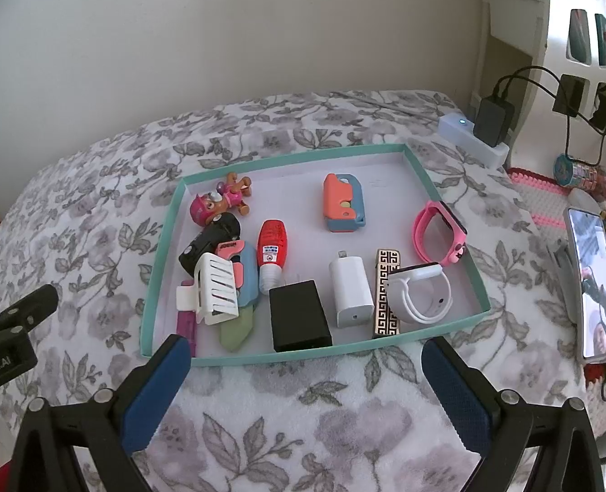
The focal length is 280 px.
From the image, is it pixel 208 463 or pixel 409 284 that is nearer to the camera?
pixel 208 463

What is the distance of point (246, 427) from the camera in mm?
177

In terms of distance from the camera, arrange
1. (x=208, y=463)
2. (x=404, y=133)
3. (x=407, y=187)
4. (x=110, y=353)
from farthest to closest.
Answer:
(x=404, y=133), (x=407, y=187), (x=110, y=353), (x=208, y=463)

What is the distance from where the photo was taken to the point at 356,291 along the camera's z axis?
0.630ft

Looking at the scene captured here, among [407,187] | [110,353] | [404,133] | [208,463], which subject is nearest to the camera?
[208,463]

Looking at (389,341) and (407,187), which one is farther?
(407,187)

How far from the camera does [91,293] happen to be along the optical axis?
0.274 m

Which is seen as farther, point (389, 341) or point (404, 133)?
point (404, 133)

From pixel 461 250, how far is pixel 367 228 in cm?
9.8

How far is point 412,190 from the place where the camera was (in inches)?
11.97

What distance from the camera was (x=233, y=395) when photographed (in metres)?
0.195

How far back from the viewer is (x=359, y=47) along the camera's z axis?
46.1 centimetres

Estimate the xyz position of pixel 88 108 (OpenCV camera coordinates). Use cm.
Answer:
(-59.3, -38.9, 53.1)

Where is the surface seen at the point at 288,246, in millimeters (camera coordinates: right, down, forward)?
(-15, 0, 276)

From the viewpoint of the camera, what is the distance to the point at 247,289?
0.756ft

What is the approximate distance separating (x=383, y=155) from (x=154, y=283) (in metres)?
0.299

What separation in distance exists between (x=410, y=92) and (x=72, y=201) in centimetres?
72.8

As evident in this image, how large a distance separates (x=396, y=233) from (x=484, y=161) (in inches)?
8.24

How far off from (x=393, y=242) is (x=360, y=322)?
93 millimetres

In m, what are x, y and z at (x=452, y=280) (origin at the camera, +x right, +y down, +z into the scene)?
(0.138, 0.031, 0.230)

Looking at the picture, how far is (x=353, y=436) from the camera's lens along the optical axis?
165mm

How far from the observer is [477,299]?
0.201m

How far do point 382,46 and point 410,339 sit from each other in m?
0.558
